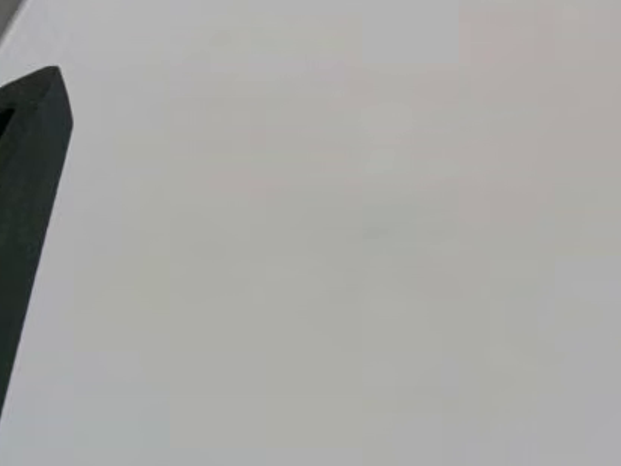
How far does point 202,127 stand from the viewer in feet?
1.526

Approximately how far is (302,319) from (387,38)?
187 millimetres

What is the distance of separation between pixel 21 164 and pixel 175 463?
25.0 cm

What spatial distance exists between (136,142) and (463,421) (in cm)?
21.5

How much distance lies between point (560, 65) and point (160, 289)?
0.732 ft

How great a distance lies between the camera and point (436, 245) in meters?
0.394

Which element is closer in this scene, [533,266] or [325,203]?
[533,266]

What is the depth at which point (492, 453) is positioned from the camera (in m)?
0.326

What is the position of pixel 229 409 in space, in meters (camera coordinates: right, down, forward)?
(-0.028, 0.061, 0.353)

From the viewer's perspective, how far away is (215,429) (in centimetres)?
34.7

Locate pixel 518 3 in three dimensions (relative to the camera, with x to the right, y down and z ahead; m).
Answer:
(0.112, -0.124, 0.509)

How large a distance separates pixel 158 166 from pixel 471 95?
15.1cm

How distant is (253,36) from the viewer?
51.5 cm

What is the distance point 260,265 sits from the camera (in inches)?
15.71

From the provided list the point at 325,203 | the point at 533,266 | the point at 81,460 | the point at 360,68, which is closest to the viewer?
the point at 81,460

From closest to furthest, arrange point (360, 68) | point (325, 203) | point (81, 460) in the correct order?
point (81, 460)
point (325, 203)
point (360, 68)

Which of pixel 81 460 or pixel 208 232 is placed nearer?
pixel 81 460

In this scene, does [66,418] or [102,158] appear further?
[102,158]

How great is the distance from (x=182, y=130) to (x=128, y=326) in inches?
4.63

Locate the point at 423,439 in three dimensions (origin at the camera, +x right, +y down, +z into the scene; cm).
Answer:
(3.9, 6.9, 33.3)

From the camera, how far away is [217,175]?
43.9 cm

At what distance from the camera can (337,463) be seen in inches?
13.04

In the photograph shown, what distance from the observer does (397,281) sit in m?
0.383
